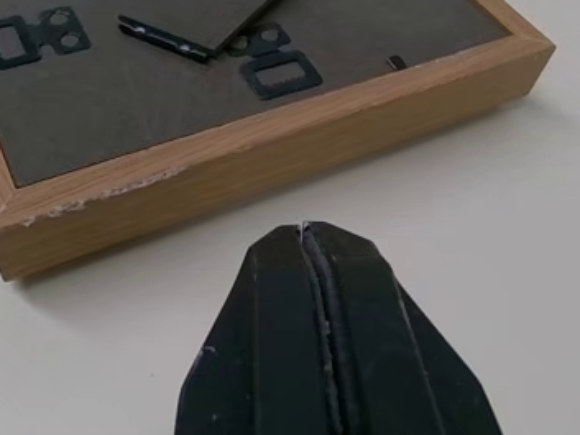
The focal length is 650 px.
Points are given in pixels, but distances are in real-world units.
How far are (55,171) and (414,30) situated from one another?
4.52 inches

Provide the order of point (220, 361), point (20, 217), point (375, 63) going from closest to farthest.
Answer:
point (220, 361) → point (20, 217) → point (375, 63)

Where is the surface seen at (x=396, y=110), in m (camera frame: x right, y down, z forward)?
(0.029, -0.029, 0.179)

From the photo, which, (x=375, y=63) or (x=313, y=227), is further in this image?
(x=375, y=63)

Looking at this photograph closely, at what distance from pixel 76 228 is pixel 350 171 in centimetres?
8.0

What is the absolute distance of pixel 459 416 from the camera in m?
0.064

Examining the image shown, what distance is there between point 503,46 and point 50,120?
13.2 cm

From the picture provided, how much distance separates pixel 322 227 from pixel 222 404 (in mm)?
35

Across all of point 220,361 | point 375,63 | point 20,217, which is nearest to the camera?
point 220,361

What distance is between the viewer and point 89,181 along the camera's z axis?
142 millimetres

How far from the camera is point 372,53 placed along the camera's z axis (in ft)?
0.609

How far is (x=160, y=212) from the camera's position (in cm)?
15.6

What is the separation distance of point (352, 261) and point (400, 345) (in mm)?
14

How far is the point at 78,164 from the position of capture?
14.4 cm

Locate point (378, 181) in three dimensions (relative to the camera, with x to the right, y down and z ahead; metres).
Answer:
(0.025, -0.010, 0.186)

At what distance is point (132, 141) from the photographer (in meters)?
0.151

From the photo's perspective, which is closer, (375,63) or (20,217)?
(20,217)

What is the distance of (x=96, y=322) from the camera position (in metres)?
0.144

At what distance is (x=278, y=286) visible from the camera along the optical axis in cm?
7.5

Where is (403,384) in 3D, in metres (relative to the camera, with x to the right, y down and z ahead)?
(0.011, 0.016, 0.064)

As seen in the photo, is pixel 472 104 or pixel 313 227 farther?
pixel 472 104

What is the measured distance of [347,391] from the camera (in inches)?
2.47

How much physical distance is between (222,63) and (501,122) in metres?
0.094
